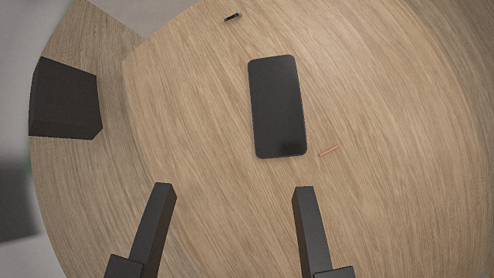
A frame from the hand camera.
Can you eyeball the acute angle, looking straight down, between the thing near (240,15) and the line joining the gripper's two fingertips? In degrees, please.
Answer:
22
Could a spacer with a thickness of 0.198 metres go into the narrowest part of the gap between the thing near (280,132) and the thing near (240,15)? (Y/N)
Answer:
N
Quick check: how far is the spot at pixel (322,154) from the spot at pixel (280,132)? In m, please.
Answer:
0.068
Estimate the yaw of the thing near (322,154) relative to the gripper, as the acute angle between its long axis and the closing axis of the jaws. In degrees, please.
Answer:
26
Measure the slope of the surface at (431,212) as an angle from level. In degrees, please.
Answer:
0
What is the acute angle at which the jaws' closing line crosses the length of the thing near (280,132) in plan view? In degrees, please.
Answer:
84
